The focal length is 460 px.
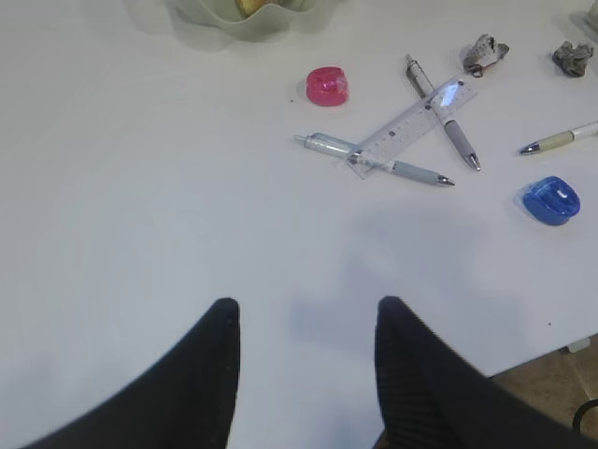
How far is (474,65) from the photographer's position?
0.478 metres

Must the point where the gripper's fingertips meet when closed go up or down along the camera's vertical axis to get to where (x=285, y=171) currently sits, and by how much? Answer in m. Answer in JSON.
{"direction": "up", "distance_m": 0.066}

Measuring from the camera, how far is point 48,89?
1.456ft

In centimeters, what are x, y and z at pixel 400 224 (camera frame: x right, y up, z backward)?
(8.6, -1.3, -39.4)

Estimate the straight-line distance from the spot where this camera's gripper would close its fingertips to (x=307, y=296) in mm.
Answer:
241

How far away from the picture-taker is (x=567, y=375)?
0.448m

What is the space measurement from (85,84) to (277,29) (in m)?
0.203

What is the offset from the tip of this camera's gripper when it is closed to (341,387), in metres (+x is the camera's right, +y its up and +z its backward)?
(0.028, -0.095, -0.208)

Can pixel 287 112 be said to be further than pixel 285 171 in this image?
Yes

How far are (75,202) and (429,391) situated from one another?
14.78 inches

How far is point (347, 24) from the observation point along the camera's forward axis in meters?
0.511

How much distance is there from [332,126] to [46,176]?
0.257 meters

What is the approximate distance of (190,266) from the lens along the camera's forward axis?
1.200ft

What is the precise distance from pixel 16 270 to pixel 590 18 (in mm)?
633

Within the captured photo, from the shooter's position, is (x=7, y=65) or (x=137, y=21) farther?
(x=137, y=21)

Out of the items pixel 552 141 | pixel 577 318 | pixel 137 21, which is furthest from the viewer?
pixel 137 21

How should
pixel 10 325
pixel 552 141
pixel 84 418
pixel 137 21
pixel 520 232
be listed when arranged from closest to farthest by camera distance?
1. pixel 84 418
2. pixel 10 325
3. pixel 520 232
4. pixel 552 141
5. pixel 137 21

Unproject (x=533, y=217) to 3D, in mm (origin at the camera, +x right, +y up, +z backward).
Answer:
(204, -7, -405)

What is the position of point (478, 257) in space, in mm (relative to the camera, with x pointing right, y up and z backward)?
(149, -40, -383)

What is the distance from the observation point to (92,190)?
394mm

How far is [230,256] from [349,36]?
28.3 centimetres

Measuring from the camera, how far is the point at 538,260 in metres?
0.385

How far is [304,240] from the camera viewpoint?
1.251 feet

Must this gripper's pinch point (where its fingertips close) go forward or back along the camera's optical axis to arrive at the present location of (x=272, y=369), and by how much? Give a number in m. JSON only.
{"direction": "forward", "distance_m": 0.211}

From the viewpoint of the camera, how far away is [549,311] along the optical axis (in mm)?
365

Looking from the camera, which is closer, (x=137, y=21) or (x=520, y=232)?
(x=520, y=232)

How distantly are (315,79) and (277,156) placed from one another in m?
0.087
